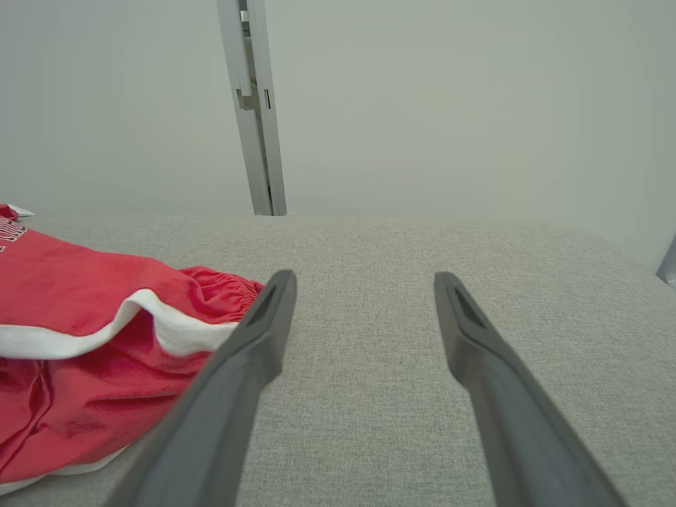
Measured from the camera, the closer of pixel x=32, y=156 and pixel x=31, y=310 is pixel x=31, y=310.
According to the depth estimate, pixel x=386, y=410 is 21.7 cm from the camera.
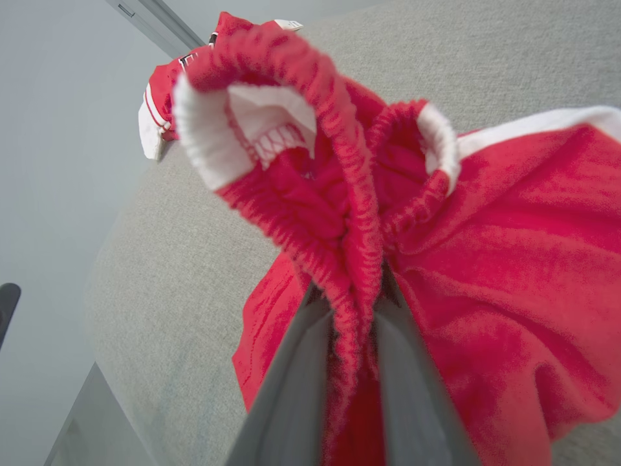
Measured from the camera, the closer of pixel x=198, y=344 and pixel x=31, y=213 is pixel x=198, y=344.
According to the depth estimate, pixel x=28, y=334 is 85.5 cm from the camera.
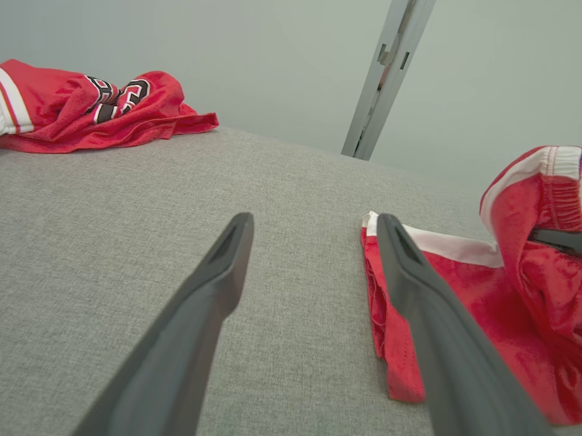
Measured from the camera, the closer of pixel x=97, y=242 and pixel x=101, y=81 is pixel x=97, y=242.
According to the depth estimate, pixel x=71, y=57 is 63.7 cm from the camera.
